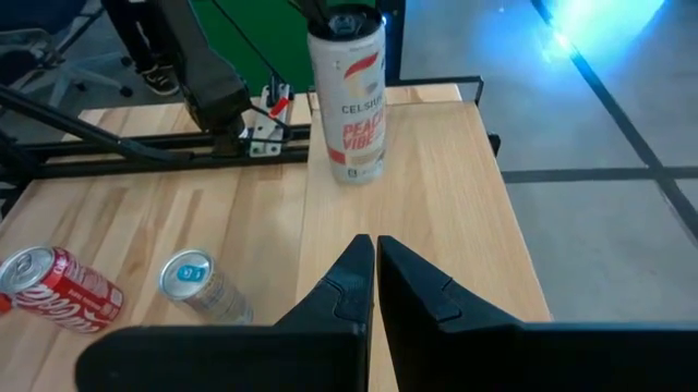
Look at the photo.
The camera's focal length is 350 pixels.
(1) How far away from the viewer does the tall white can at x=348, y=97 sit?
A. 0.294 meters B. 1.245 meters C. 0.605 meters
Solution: A. 0.294 meters
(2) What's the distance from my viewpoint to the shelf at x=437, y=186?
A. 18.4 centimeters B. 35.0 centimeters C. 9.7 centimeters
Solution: B. 35.0 centimeters
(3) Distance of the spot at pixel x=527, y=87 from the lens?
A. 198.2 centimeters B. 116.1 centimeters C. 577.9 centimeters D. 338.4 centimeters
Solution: A. 198.2 centimeters
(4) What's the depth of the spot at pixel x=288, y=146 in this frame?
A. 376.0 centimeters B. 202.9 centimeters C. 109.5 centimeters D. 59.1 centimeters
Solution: D. 59.1 centimeters
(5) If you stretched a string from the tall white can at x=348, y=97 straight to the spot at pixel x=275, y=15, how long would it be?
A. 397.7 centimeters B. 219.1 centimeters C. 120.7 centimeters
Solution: C. 120.7 centimeters
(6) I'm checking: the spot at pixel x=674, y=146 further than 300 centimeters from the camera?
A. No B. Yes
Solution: A. No
